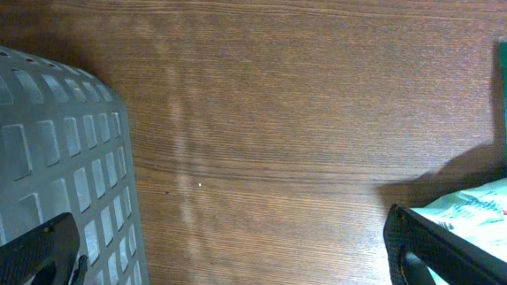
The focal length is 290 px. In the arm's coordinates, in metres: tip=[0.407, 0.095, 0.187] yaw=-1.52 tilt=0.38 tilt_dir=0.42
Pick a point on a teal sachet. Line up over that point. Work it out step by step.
Teal sachet: pixel (472, 210)
Going straight down, the gripper lands at: (251, 140)
Error right in the image: about 0.191 m
Error up in the image: about -0.052 m
Image right, in the arm's axes = (cos(yaw), sin(yaw)) = (cos(-1.52), sin(-1.52)) = (0.051, -0.999)
Image up, in the arm's axes = (-sin(yaw), cos(yaw)) = (0.999, 0.051)
Move = error right * image right + error up * image up = 0.191 * (0.051, -0.999) + (-0.052) * (0.999, 0.051) = (-0.042, -0.193) m
Target = tip + move = (0.407, 0.095) + (-0.042, -0.193) = (0.365, -0.098) m
Length of the move = sqrt((-0.042)^2 + (-0.193)^2) = 0.198 m
Lined up before moving (within 0.02 m)? 0.198 >= 0.02, so no
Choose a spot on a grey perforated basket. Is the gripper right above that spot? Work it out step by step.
Grey perforated basket: pixel (21, 143)
Going straight down, the gripper lands at: (251, 140)
Error right in the image: about -0.104 m
Error up in the image: about 0.019 m
Image right, in the arm's axes = (cos(yaw), sin(yaw)) = (cos(-1.52), sin(-1.52)) = (0.051, -0.999)
Image up, in the arm's axes = (-sin(yaw), cos(yaw)) = (0.999, 0.051)
Move = error right * image right + error up * image up = -0.104 * (0.051, -0.999) + 0.019 * (0.999, 0.051) = (0.014, 0.105) m
Target = tip + move = (0.407, 0.095) + (0.014, 0.105) = (0.421, 0.200) m
Length of the move = sqrt(0.014^2 + 0.105^2) = 0.106 m
Lined up (within 0.02 m)? 0.106 >= 0.02, so no
